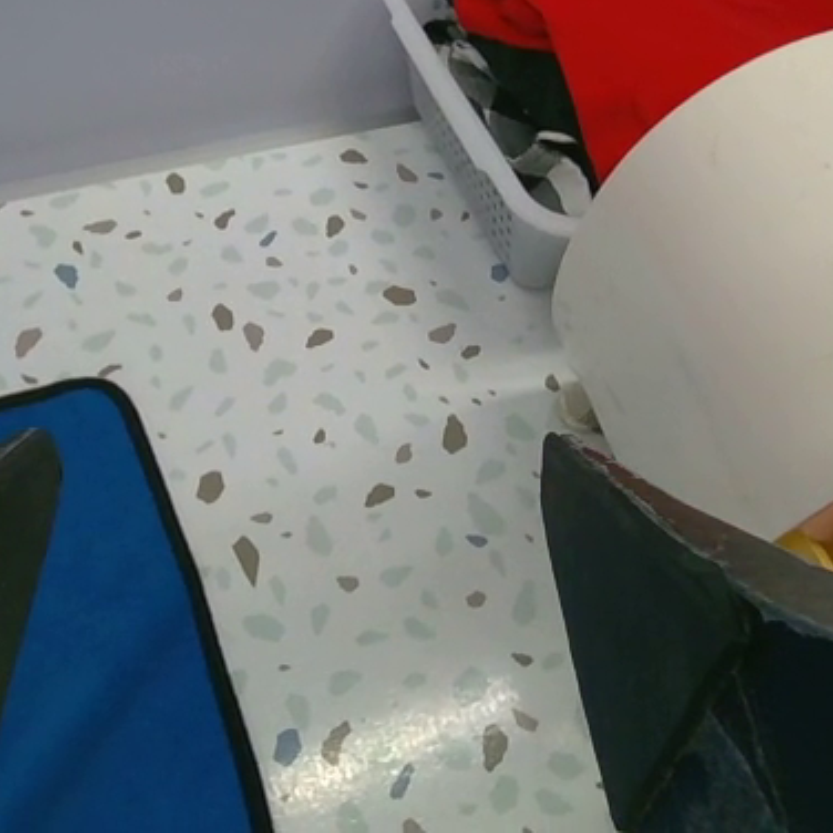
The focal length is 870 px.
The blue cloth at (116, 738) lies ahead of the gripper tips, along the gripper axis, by 3 cm.
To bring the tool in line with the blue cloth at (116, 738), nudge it left.
